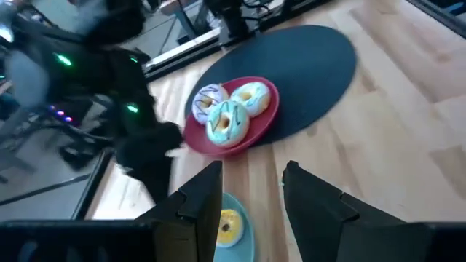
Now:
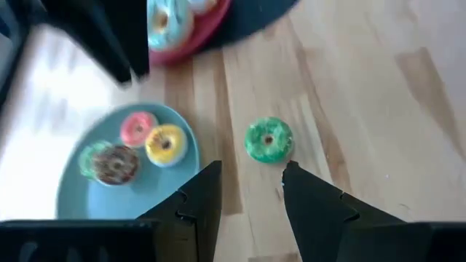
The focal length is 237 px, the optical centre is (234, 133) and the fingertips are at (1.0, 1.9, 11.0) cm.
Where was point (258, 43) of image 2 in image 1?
[302, 138]
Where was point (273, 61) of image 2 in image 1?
[316, 155]
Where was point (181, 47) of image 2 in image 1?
[238, 142]
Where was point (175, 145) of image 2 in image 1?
[233, 228]
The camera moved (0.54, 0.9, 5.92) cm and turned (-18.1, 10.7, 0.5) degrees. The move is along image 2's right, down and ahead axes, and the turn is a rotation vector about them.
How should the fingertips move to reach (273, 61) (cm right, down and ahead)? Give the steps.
In image 1: (316, 155)
Lens distortion: small
With the camera's turn undone = (316, 155) rotated by (18.1, -10.7, -0.5) degrees = (270, 79)
Shift in y = 79 - 61 = 18 px
Pixels from centre = 79 - 133 = -54 px
Depth = (focal length * move down - pixels from centre * move ahead) / shift = (237 * 0.9 - (-54) * 5.92) / 18 = (213.3 - (-319.68)) / 18 = 532.98 / 18 = 29.6 cm
Right of the camera = (x - centre x) * depth / focal length = (273 - 234) * 29.6 / 237 = 4.9 cm
Down from the camera = (y - centre y) * depth / focal length = (61 - 133) * 29.6 / 237 = -9.0 cm
Offset = (right, down, depth) - fingertips = (4.9, -9.0, 29.6) - (1.0, 1.9, 11.0) = (3.9, -10.9, 18.6) cm
Would the fingertips close on that exact spot? no
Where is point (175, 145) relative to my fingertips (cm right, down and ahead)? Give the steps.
In image 1: (233, 228)
Lens distortion: small
With the camera's turn undone = (233, 228) rotated by (18.1, -10.7, -0.5) degrees = (190, 149)
Shift in x = 190 - 175 = 15 px
Pixels from centre = 190 - 234 = -44 px
Depth = (focal length * move right - pixels from centre * move ahead) / shift = (237 * 0.54 - (-44) * 5.92) / 15 = (127.98 - (-260.48)) / 15 = 388.46 / 15 = 25.9 cm
Right of the camera = (x - centre x) * depth / focal length = (175 - 234) * 25.9 / 237 = -6.4 cm
Down from the camera = (y - centre y) * depth / focal length = (145 - 133) * 25.9 / 237 = 1.3 cm
Offset = (right, down, depth) - fingertips = (-6.4, 1.3, 25.9) - (1.0, 1.9, 11.0) = (-7.4, -0.6, 14.9) cm
Would the fingertips close on that exact spot? no
